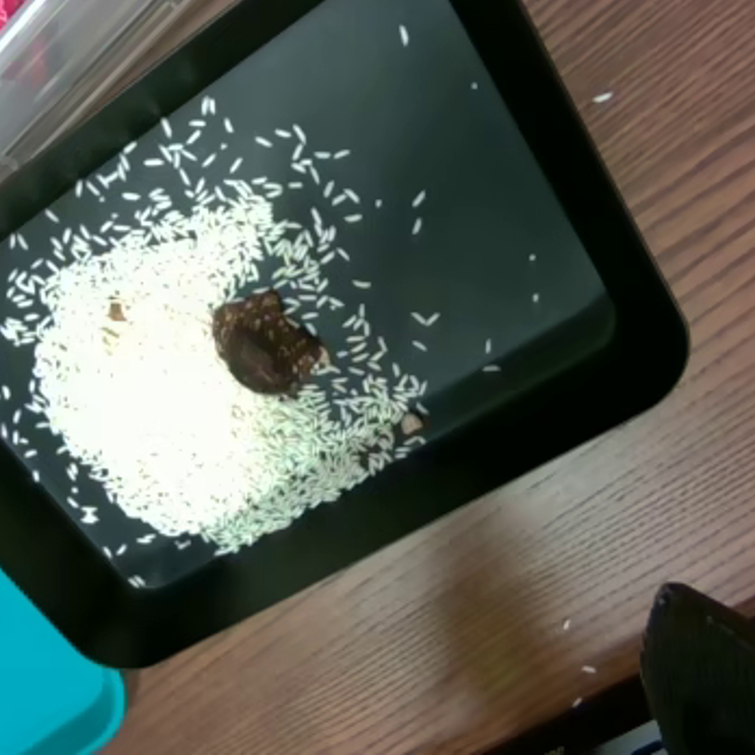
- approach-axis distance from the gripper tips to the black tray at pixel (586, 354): 0.185 meters
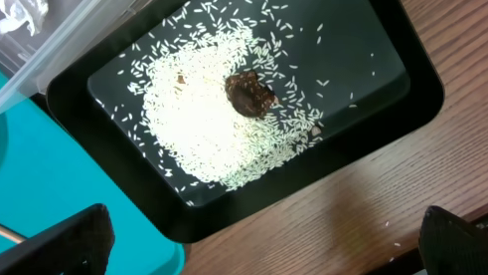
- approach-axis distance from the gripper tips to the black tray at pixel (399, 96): 0.185 meters
